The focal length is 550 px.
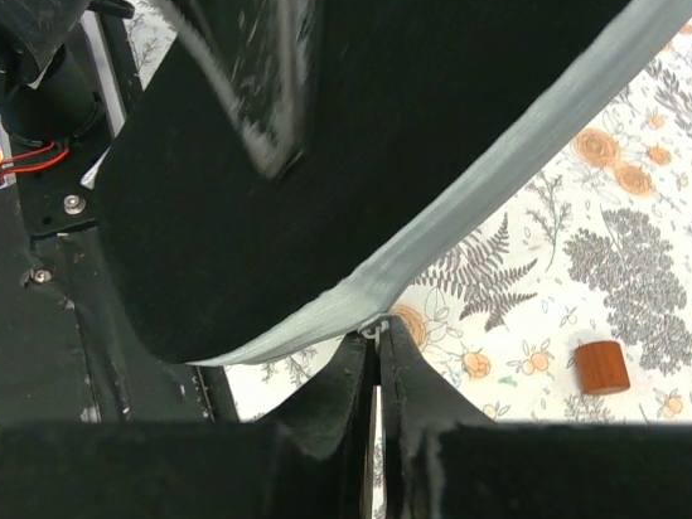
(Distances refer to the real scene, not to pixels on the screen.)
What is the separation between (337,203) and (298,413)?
0.044 metres

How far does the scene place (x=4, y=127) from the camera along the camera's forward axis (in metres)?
0.405

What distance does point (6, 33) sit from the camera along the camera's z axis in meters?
0.311

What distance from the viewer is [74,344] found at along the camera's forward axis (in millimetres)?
354

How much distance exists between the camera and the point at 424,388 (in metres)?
0.092

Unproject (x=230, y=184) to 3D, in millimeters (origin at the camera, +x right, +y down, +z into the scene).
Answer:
(-26, -17, 127)

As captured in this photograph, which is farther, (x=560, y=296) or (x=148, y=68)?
(x=148, y=68)

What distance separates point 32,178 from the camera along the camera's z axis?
40.4cm

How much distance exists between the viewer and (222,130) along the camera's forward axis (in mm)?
129

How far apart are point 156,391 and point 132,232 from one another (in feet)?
0.705

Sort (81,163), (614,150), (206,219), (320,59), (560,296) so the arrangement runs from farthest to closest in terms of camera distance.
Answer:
(614,150) > (81,163) > (560,296) > (206,219) > (320,59)

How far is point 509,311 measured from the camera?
0.375 meters

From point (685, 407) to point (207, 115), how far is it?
0.364 meters

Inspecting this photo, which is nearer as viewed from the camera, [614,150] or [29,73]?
[29,73]

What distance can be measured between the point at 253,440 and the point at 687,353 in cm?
41.6

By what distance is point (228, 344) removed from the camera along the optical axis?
12.9cm

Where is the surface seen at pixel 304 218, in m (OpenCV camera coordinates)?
(-0.008, -0.008, 0.113)

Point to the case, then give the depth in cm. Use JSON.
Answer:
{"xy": [346, 140], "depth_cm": 10.7}
